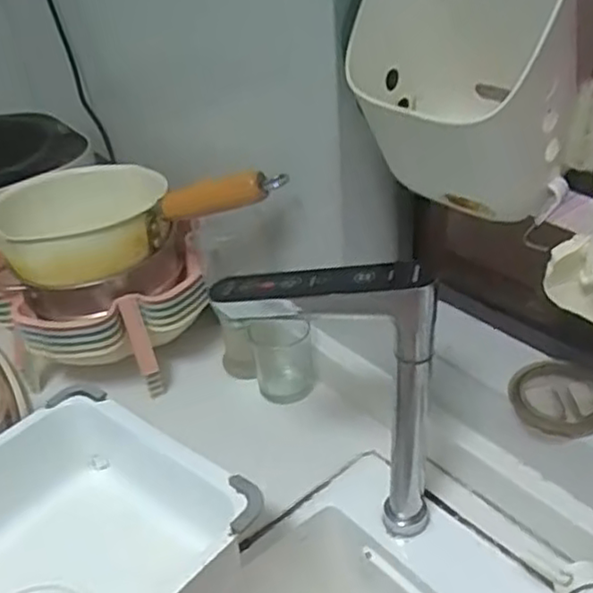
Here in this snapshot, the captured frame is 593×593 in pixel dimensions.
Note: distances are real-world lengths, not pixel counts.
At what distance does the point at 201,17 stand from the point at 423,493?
23.95 inches

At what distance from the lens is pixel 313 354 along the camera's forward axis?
2.588 feet

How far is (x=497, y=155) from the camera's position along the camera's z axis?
0.477 m

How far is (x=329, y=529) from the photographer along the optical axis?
67.1 centimetres

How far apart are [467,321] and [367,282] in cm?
20.7

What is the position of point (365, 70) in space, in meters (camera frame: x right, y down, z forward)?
(0.052, -0.167, 0.557)

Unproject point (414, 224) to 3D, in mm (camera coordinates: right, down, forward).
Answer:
(112, -65, 685)

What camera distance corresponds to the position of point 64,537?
2.239 feet

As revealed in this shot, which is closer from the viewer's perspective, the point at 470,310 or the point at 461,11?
the point at 461,11

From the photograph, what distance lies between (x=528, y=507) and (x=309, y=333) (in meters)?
0.290

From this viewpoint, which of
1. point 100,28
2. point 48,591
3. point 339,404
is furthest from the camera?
point 100,28

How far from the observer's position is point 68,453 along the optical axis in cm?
68.7

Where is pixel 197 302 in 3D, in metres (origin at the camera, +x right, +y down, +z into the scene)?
(-0.110, 0.009, 0.795)

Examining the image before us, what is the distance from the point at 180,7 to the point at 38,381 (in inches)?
18.11

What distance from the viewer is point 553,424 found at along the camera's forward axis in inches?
21.90

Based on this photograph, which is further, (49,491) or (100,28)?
(100,28)

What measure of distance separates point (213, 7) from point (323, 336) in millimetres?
402

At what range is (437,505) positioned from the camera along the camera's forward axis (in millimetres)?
640

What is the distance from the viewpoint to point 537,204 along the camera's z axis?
0.531 m

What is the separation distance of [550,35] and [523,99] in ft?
0.122

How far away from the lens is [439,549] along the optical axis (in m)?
0.622

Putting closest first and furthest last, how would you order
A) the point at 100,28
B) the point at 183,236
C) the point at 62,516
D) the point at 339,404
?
1. the point at 62,516
2. the point at 339,404
3. the point at 183,236
4. the point at 100,28

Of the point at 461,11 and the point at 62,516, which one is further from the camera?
the point at 62,516
